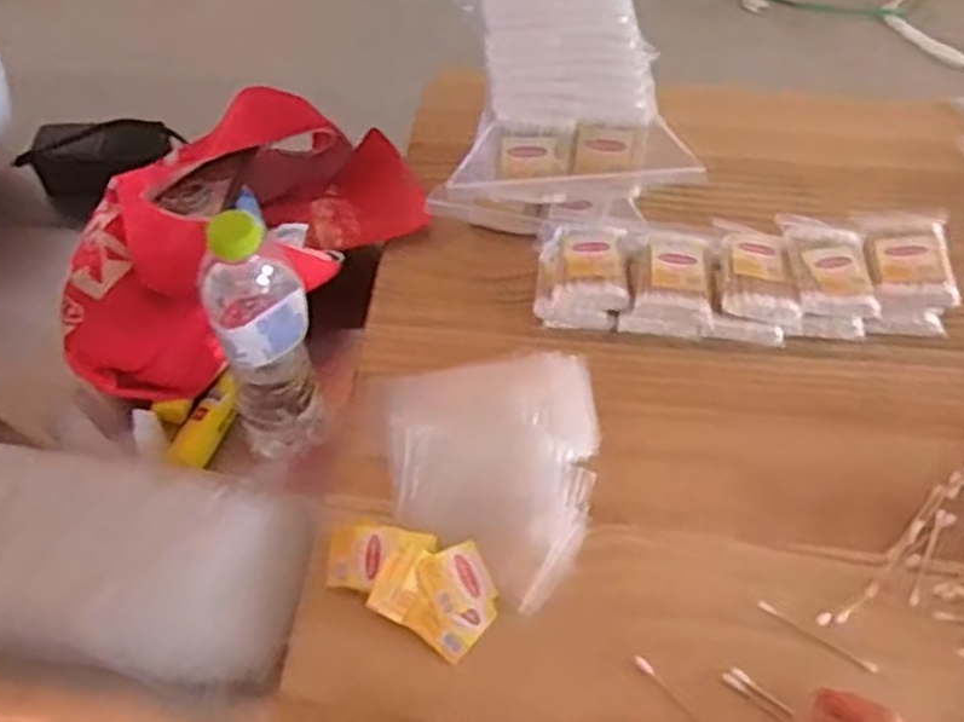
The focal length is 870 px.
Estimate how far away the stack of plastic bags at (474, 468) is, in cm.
58.6
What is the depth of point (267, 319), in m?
0.581
